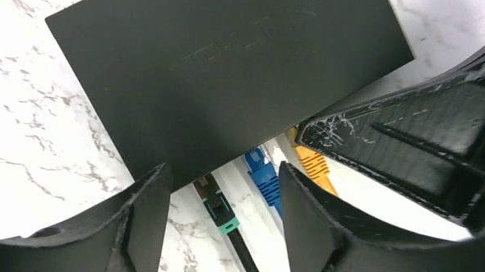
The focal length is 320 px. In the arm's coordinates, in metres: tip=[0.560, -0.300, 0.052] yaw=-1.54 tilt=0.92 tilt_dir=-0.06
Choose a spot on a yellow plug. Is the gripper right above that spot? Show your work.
Yellow plug: pixel (314, 163)
Going straight down, the gripper lands at: (221, 169)
Offset right in the picture ≈ 0.052 m
Offset up in the picture ≈ 0.001 m
Picture right, in the arm's axes = (cos(yaw), sin(yaw)) = (cos(-1.54), sin(-1.54)) = (0.031, -1.000)
Picture up, in the arm's axes = (-sin(yaw), cos(yaw)) = (1.000, 0.031)
Move = offset right × picture right + offset up × picture up = 0.052 × (0.031, -1.000) + 0.001 × (1.000, 0.031) = (0.003, -0.052) m
New position = tip + move = (0.560, -0.300) + (0.003, -0.052) = (0.563, -0.352) m
Distance to move = √(0.003² + (-0.052)²) = 0.052 m
Lined up (within 0.02 m)? 0.052 ≥ 0.02, so no
